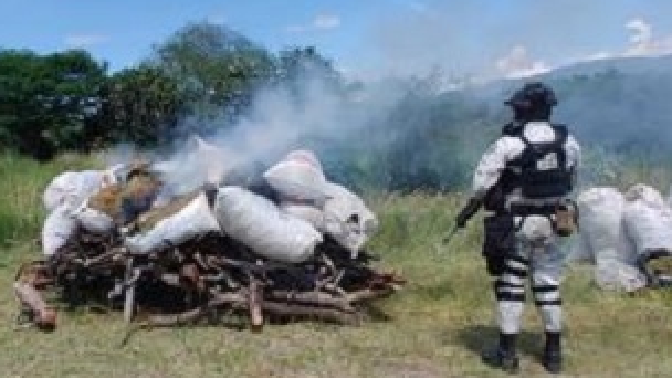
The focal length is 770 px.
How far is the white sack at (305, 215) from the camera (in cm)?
677.1
